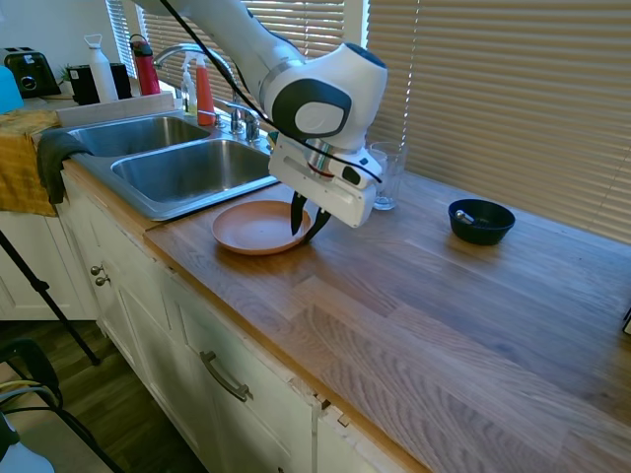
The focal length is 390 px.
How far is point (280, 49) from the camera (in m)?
0.53
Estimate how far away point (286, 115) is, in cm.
49.1
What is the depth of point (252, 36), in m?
0.53
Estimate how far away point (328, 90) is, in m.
0.49
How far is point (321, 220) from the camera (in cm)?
68.2
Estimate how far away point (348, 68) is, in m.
0.50
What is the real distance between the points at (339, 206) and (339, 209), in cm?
0.5
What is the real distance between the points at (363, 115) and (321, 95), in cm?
8.6
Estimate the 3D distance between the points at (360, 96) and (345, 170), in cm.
11.1
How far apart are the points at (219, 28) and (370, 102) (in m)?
0.22
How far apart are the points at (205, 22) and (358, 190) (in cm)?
30.4
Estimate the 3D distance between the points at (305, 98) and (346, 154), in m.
0.13
